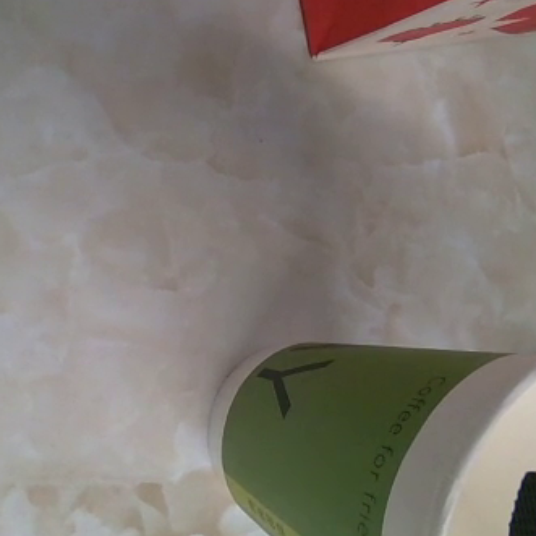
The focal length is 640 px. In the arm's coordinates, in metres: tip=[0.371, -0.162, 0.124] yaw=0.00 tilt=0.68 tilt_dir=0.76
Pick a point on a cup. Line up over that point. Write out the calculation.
Cup: pixel (381, 462)
Where the gripper would land: (13, 378)
Offset right in the image ~ 0.058 m
Offset up in the image ~ -0.009 m
Image right, in the arm's axes = (cos(yaw), sin(yaw)) = (cos(0.00), sin(0.00)) = (1.000, 0.000)
Image up, in the arm's axes = (-sin(yaw), cos(yaw)) = (0.000, 1.000)
Move = offset right * image right + offset up * image up = 0.058 * (1.000, 0.000) + (-0.009) * (0.000, 1.000) = (0.058, -0.009) m
Target = tip + move = (0.371, -0.162) + (0.058, -0.009) = (0.429, -0.171) m
Length of the move = sqrt(0.058**2 + (-0.009)**2) = 0.059 m
Lined up already (within 0.02 m)? 0.059 >= 0.02, so no
